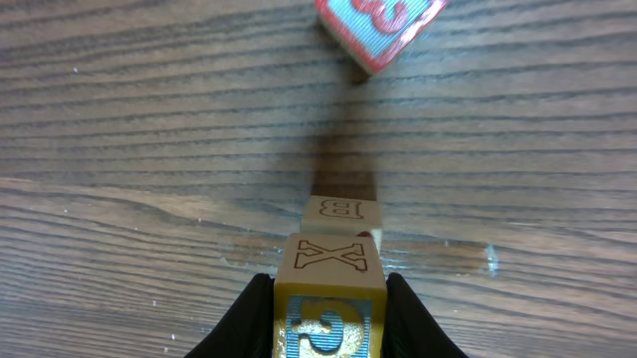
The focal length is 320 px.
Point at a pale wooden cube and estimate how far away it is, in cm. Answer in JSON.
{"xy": [330, 287], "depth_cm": 8.2}
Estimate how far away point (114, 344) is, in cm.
18.4
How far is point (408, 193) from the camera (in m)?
0.143
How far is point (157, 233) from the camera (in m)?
0.161
